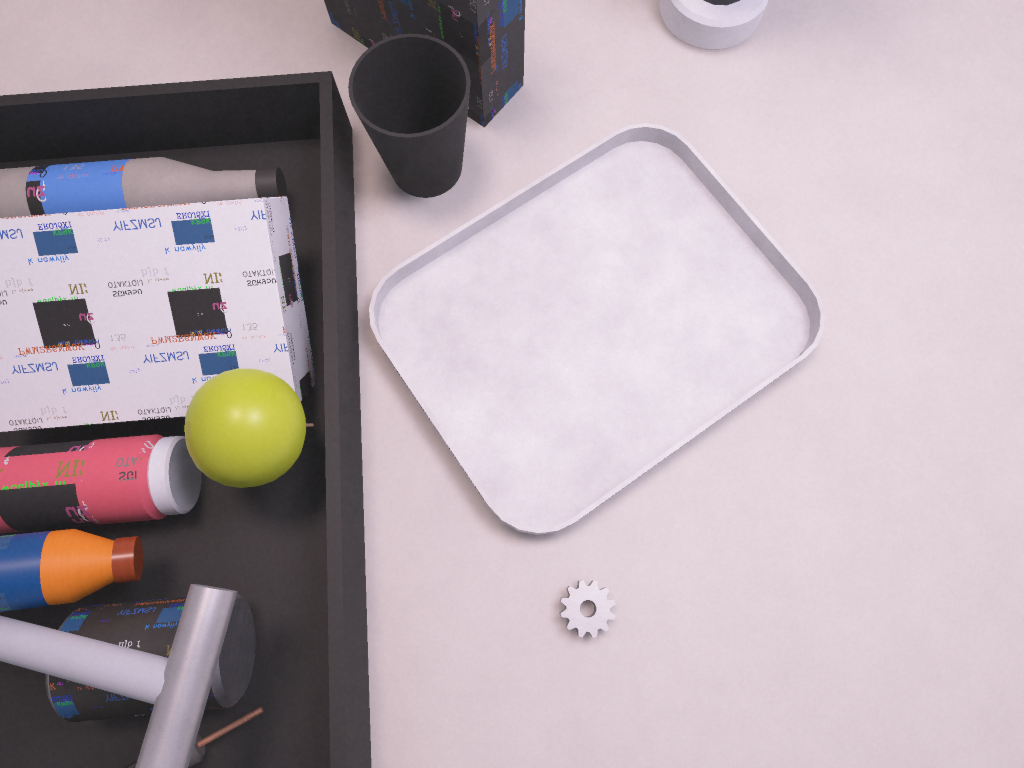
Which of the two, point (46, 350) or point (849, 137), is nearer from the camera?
point (46, 350)

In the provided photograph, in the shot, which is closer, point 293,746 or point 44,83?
point 293,746

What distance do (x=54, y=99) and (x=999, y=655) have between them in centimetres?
84.2

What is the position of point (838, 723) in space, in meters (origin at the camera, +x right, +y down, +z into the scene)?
(0.235, 0.245, 0.502)

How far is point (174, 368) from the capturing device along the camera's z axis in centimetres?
49.4

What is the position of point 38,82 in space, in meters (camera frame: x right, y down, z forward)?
(-0.440, -0.280, 0.647)

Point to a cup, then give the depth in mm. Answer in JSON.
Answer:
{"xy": [412, 103], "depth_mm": 591}

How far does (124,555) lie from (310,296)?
0.792ft

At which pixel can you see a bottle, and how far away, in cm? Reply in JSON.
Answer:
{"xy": [63, 566], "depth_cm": 44.5}

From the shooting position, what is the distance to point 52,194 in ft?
1.796

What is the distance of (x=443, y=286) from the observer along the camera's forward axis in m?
0.589

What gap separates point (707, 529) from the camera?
1.766 ft

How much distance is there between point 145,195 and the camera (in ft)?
1.805

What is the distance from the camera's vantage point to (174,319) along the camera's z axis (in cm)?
48.5

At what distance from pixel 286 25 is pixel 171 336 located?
1.168 feet

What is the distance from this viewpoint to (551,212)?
608 millimetres

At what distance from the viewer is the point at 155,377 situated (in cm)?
49.6

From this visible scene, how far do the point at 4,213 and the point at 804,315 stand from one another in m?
0.651

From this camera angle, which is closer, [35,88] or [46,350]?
[46,350]
